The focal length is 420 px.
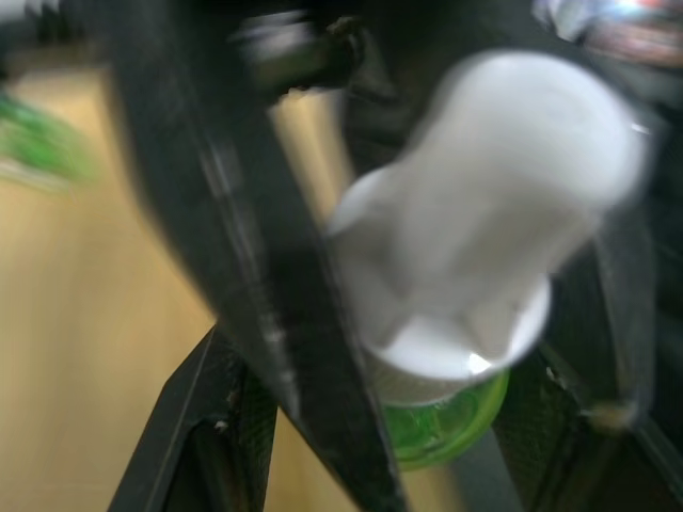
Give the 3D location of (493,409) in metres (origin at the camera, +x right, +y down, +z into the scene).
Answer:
(0.025, 0.025, 0.067)

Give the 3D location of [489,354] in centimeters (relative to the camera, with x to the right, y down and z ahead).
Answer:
(2.0, 1.4, 5.6)

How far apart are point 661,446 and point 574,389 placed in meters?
0.011

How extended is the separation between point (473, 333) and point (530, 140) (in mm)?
25

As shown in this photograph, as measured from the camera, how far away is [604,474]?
5.5cm

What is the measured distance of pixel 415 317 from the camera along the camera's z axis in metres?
0.055

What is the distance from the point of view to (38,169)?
0.286m

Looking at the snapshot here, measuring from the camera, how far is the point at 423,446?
0.210 feet

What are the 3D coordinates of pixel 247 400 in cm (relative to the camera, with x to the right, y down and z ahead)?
(-1.3, 2.2, 6.2)

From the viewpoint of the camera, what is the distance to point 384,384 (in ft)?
0.194

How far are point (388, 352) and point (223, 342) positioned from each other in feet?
0.094

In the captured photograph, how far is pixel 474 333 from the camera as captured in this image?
5.6 centimetres

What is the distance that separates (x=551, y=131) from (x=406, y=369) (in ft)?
0.109

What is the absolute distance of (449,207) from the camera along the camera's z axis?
4.9cm

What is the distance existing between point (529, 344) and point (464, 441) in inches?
0.74

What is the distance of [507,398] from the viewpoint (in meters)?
0.069

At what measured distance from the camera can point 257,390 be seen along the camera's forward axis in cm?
6.6
